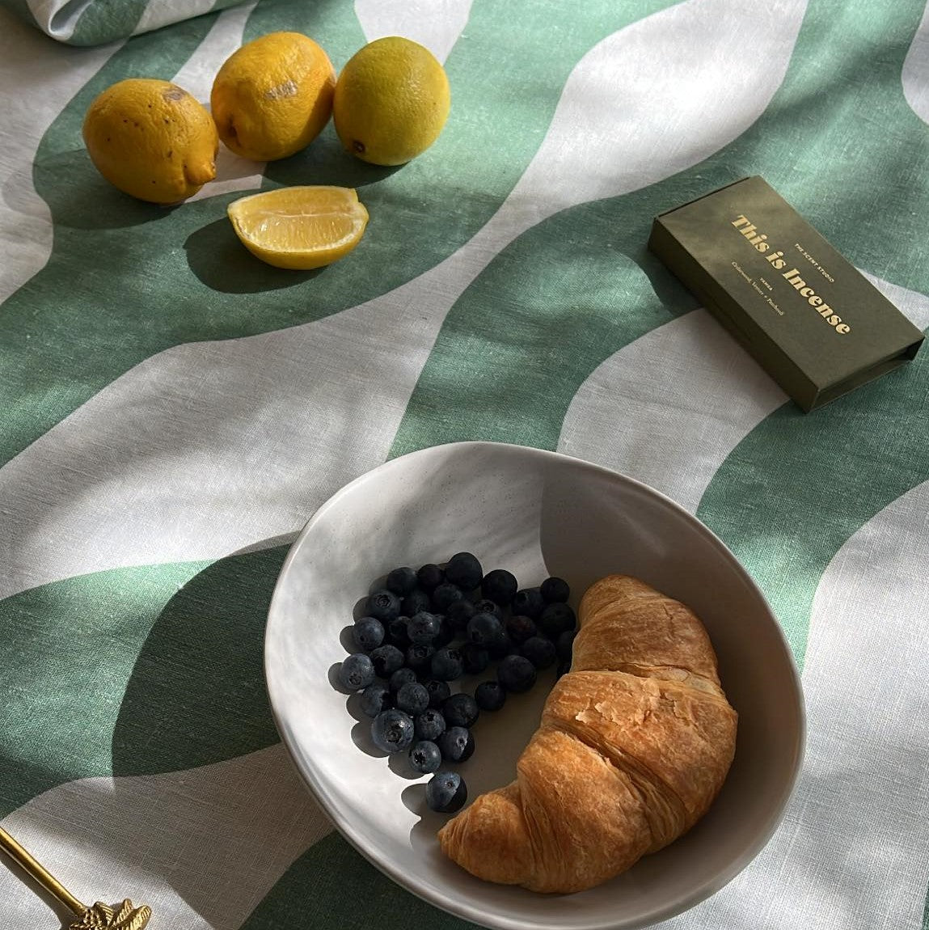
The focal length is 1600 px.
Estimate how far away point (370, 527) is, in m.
0.674
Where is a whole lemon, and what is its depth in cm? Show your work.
Position in the image: (152, 140)
Edges: (91, 103), (213, 178)
Size in pixels = sqrt((213 - 91)^2 + (178 - 103)^2) = 143 px
Physical size: about 7.2 cm
Depth = focal length * physical size / size in pixels = 1600 * 7.2 / 143 = 80.6 cm
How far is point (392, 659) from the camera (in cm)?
66.0
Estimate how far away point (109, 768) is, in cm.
66.6
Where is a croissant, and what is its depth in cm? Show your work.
Position in the image: (609, 750)
Edges: (520, 885), (695, 617)
Size in pixels = sqrt((695 - 520)^2 + (885 - 617)^2) = 320 px
Physical size: about 12.2 cm
Depth = focal length * physical size / size in pixels = 1600 * 12.2 / 320 = 61.0 cm
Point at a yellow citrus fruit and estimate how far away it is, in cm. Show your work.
Position in the image: (298, 224)
Edges: (234, 226), (365, 222)
Size in pixels = sqrt((365 - 234)^2 + (226 - 222)^2) = 131 px
Physical size: about 6.7 cm
Depth = focal length * physical size / size in pixels = 1600 * 6.7 / 131 = 81.8 cm
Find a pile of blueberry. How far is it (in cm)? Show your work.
Position in the image: (448, 653)
Edges: (376, 744), (546, 578)
Size in pixels = sqrt((546 - 376)^2 + (744 - 578)^2) = 238 px
Physical size: about 9.9 cm
Depth = focal length * physical size / size in pixels = 1600 * 9.9 / 238 = 66.6 cm
